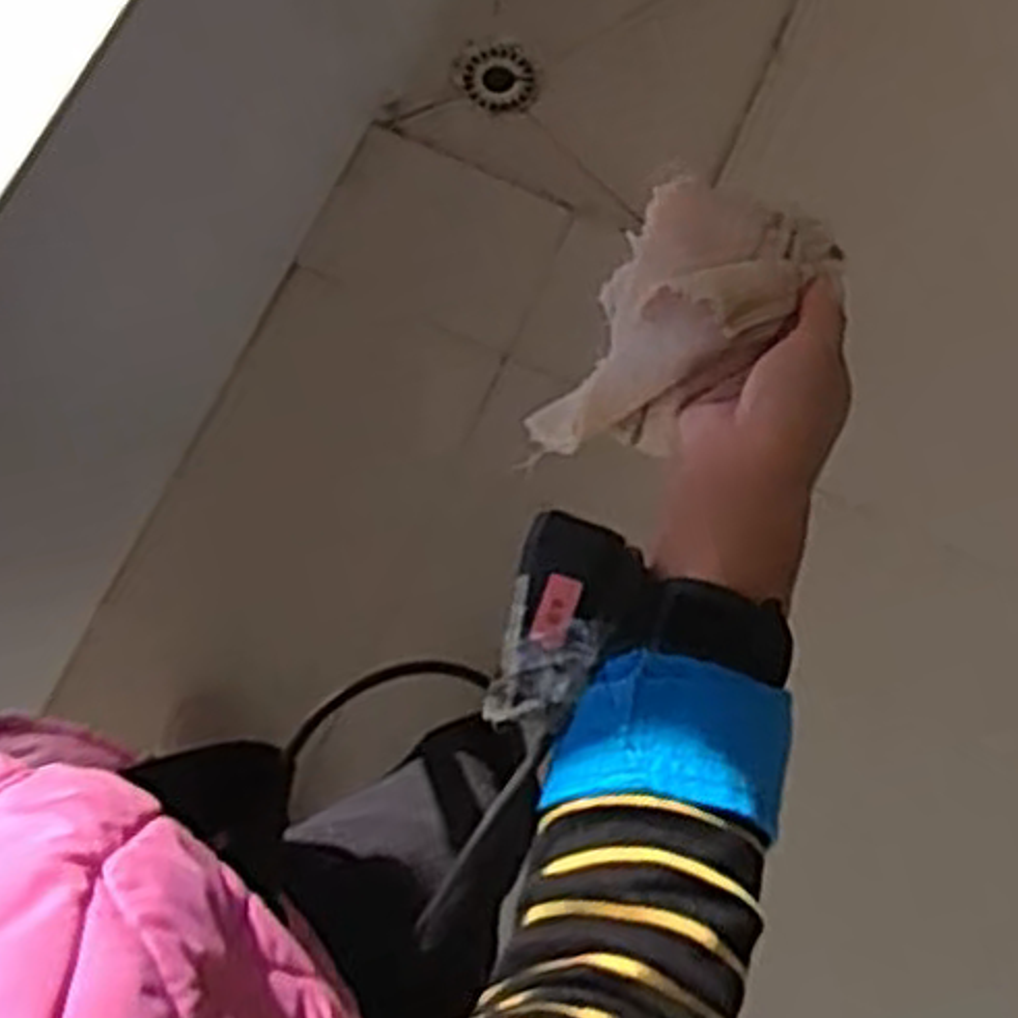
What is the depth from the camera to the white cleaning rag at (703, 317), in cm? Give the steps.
Edges: (692, 174), (533, 460)
True size parallel to the image plane ≈ 14.1 cm
Size in pixels = √((692 - 533)² + (460 - 174)²) = 327 px
Focal length ≈ 1320 px
Depth = focal length · true size / size in pixels = 1320 · 14.1 / 327 = 56.9 cm
